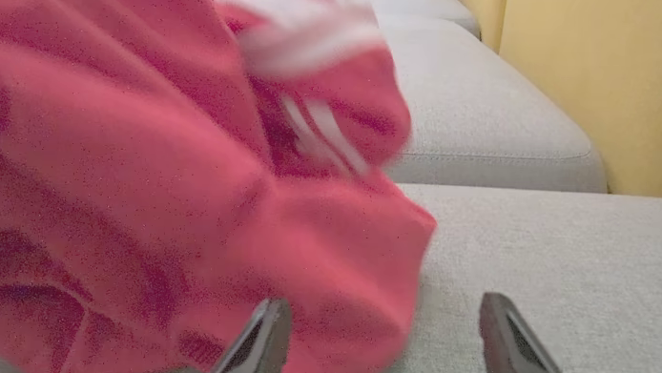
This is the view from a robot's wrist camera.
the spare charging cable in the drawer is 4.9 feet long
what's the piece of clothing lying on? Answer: it's on a light grey sofa.
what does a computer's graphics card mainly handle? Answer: rendering images and video
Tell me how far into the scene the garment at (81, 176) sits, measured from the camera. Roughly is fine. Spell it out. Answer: Thirteen centimetres.
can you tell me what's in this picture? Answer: a gripper is reaching toward a pinkish-red piece of clothing with white stripes on a light grey couch, with something yellow behind it.
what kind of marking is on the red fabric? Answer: white stripes
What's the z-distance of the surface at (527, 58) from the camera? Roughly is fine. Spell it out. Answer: One hundred nine centimetres.
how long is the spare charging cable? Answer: the spare charging cable is 4.9 feet long.
